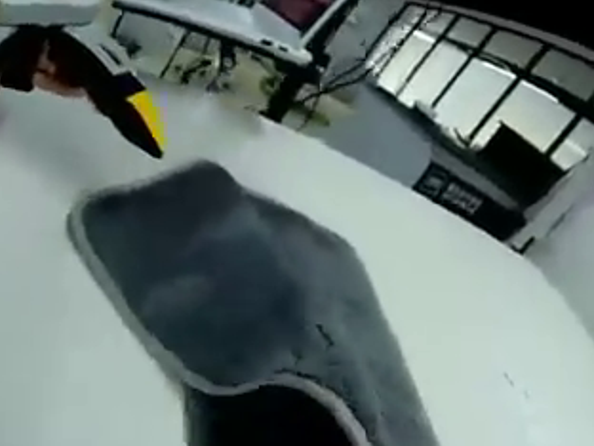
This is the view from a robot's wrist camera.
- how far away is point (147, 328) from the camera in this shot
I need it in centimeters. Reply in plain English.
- The z-distance from the camera to point (147, 328) is 20.0 centimeters.
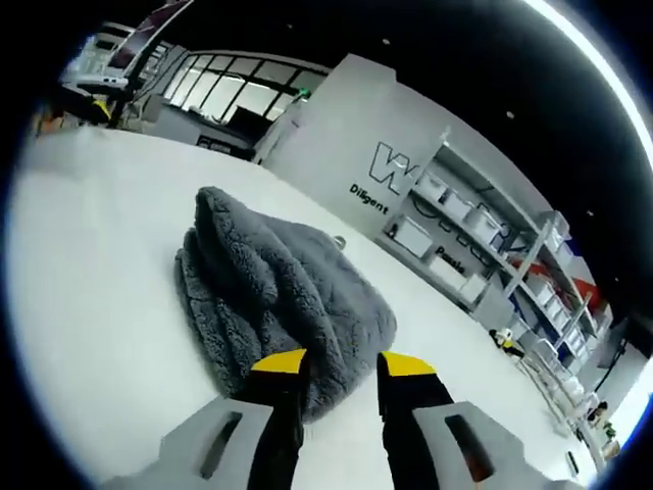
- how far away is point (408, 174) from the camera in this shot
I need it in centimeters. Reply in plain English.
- The z-distance from the camera to point (408, 174) is 240.4 centimeters.
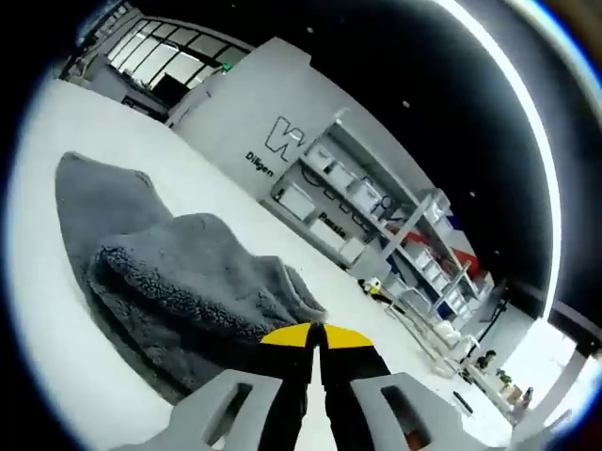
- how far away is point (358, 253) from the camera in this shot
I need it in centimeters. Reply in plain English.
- The z-distance from the camera to point (358, 253) is 247.1 centimeters.
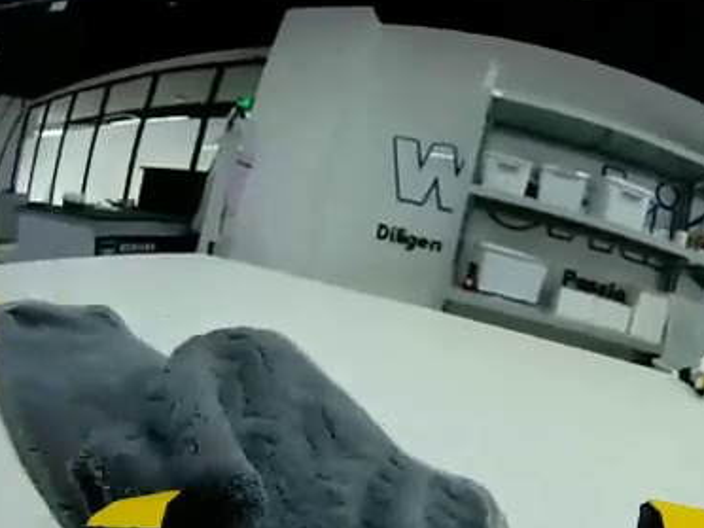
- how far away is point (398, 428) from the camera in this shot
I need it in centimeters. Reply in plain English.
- The z-distance from the camera to point (398, 428) is 32.1 centimeters.
